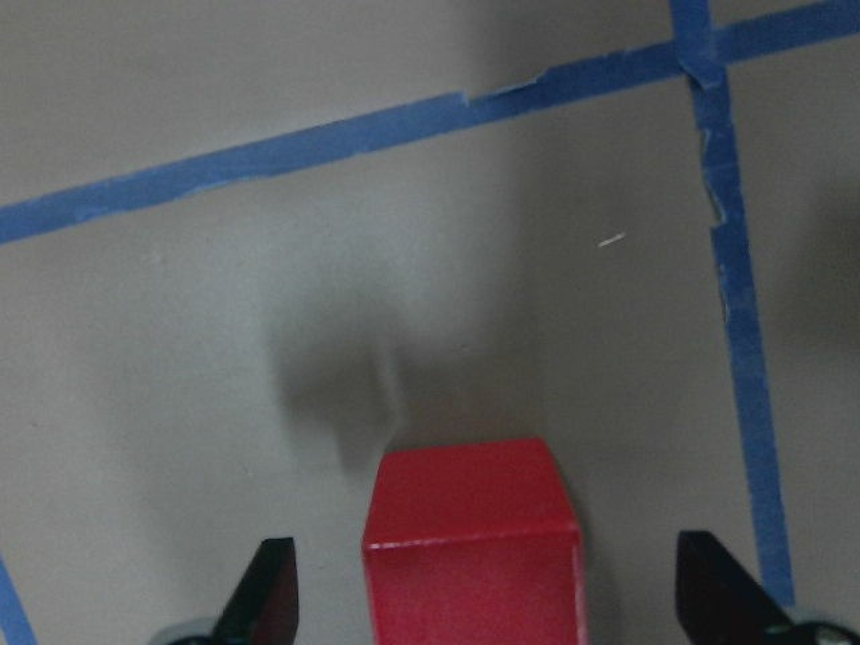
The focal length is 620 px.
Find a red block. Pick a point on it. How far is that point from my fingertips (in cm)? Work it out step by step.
Where the fingertips would meet: at (481, 548), depth ≈ 16.0 cm
Red block: at (473, 543), depth ≈ 13.9 cm
Ahead = object depth - fingertip depth = 13.9 - 16.0 = -2.1 cm
Right of the fingertips ≈ -0.3 cm
Down from the fingertips ≈ -0.9 cm
Straight-line distance = sqrt(ahead^2 + right^2 + down^2) = sqrt((-2.1)^2 + (-0.3)^2 + (-0.9)^2) = 2.3 cm
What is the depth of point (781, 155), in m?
0.17
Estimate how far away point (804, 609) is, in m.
0.20
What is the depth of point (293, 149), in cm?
16.9
